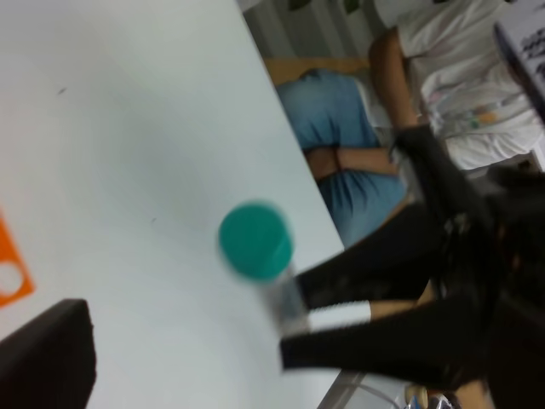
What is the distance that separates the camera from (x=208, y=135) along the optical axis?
492 millimetres

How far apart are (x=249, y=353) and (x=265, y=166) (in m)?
0.20

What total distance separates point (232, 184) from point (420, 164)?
300 mm

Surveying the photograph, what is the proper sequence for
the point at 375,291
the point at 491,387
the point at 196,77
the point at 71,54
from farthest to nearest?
the point at 196,77
the point at 71,54
the point at 375,291
the point at 491,387

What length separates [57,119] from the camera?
36.0 cm

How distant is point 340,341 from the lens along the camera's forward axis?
16.8 centimetres

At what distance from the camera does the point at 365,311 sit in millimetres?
658

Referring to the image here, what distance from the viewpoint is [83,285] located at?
33.5cm

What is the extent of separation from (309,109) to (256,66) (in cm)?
48.5

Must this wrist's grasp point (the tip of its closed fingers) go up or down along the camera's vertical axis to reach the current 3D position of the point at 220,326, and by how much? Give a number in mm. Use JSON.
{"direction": "down", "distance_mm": 68}

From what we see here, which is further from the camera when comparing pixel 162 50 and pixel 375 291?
pixel 162 50

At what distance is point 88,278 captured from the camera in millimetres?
339

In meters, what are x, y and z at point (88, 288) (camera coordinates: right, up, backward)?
(-0.121, -0.053, -0.338)

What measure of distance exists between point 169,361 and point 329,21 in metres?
1.61

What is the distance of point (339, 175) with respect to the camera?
1.10 meters

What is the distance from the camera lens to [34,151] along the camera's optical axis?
0.34 metres

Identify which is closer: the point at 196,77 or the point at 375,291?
the point at 375,291

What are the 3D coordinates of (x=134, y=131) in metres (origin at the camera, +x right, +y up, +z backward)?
(-0.114, 0.060, -0.415)

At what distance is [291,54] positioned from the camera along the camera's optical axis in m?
1.86

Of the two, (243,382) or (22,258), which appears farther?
(243,382)

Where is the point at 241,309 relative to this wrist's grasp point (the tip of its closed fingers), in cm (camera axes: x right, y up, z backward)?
(-3.4, -6.0, -32.9)

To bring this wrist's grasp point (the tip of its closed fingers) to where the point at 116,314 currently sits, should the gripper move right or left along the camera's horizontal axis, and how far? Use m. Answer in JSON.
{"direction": "left", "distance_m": 0.040}

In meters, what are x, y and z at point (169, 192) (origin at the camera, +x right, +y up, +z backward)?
(-0.088, 0.012, -0.426)

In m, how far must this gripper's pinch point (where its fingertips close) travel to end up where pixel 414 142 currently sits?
0.13

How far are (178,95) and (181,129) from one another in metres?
0.04

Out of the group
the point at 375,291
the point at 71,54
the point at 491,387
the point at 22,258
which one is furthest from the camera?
the point at 71,54

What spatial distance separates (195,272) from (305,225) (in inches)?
7.69
